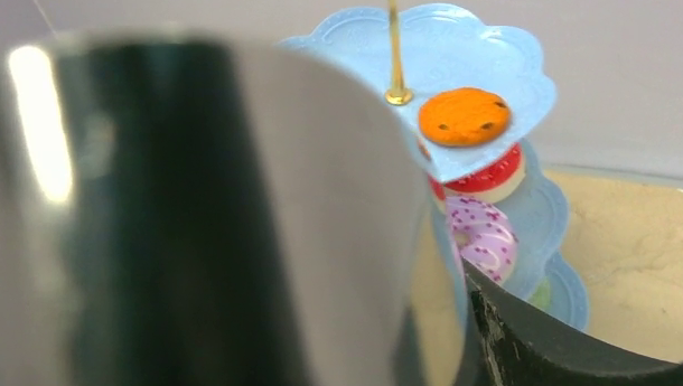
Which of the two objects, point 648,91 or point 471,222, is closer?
point 471,222

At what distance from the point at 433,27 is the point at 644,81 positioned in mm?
250

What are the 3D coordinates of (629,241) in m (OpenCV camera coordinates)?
(0.250, 0.042, 0.406)

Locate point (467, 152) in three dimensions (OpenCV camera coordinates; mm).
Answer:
(57, -18, 219)

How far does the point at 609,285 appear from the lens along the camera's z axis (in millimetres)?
381

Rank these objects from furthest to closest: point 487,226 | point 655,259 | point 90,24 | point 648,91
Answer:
point 90,24 > point 648,91 > point 655,259 > point 487,226

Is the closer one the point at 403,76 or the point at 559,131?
the point at 403,76

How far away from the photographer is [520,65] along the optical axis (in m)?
0.251

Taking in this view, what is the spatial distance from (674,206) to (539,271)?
0.809 ft

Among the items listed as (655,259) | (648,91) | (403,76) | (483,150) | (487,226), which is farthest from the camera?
(648,91)

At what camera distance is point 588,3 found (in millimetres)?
395

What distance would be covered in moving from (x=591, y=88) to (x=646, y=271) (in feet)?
0.566

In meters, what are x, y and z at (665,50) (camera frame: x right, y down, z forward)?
(0.272, -0.120, 0.397)

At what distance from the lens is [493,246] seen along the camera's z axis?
264 mm

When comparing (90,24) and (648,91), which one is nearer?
(648,91)

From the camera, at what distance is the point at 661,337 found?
1.129ft

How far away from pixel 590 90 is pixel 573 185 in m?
0.090

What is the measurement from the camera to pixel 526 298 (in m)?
0.256

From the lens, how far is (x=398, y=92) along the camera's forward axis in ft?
0.831

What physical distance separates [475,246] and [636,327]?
0.189m

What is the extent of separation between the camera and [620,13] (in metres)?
0.390

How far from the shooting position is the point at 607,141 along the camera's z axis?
47.1 centimetres

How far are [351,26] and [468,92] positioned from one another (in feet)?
0.315
